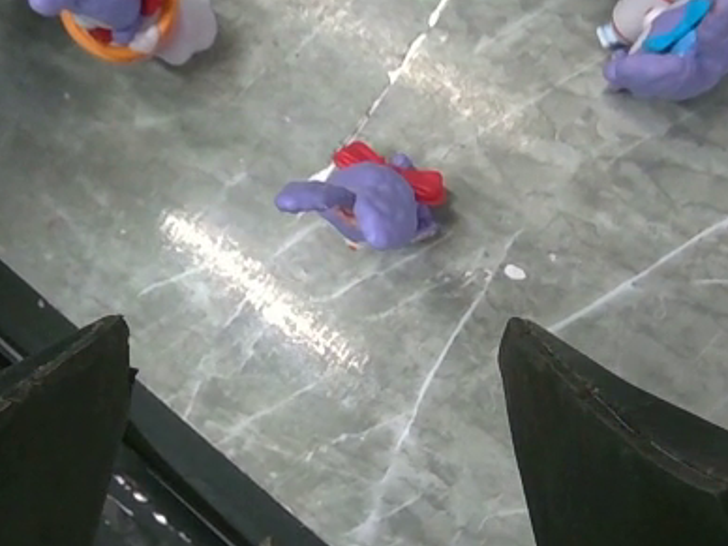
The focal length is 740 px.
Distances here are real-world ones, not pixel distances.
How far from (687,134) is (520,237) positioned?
0.233ft

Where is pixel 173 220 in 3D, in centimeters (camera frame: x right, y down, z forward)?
(-8.3, -2.3, 31.9)

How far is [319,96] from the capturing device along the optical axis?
0.304 metres

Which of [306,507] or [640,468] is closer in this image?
[640,468]

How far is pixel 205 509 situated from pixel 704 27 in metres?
0.267

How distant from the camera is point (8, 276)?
1.123ft

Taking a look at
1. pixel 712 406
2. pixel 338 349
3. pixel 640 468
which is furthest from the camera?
pixel 338 349

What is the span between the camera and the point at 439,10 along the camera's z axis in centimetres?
29.3

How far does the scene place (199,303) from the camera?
0.317m

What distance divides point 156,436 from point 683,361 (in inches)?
8.69

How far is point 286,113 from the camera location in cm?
30.8

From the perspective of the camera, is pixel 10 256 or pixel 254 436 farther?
pixel 10 256

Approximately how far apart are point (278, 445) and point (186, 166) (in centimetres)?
12.6

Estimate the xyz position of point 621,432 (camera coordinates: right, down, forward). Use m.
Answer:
(0.030, 0.019, 0.089)

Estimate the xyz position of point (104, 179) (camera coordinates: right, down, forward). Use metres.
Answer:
(-0.117, -0.042, 0.327)

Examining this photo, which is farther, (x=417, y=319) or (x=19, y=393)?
(x=417, y=319)

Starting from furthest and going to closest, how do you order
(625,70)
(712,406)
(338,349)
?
(338,349) → (712,406) → (625,70)

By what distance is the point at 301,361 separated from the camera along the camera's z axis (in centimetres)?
30.6

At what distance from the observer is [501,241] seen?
0.945 ft

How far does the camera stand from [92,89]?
12.92 inches

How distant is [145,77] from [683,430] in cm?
28.9

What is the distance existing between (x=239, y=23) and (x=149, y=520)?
0.219 metres

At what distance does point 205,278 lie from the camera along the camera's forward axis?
0.316 meters
